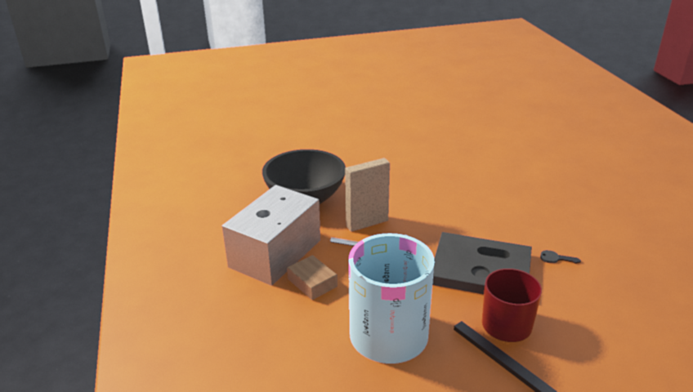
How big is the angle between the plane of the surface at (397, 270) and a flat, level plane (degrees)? 90
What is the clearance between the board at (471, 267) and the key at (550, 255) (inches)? 0.4
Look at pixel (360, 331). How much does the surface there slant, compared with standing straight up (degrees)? 0
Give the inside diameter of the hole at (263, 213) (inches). 0.6
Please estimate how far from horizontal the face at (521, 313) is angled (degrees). 88
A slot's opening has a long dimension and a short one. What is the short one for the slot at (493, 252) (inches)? 0.6
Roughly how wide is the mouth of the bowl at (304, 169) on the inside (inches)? 3.5
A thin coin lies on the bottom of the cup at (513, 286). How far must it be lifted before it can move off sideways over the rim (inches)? 1.6
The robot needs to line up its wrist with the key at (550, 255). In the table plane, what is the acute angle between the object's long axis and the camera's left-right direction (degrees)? 16
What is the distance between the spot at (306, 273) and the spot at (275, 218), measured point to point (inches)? 2.5
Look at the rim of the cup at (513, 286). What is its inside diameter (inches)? 1.8
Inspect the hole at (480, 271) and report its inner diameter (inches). 0.7
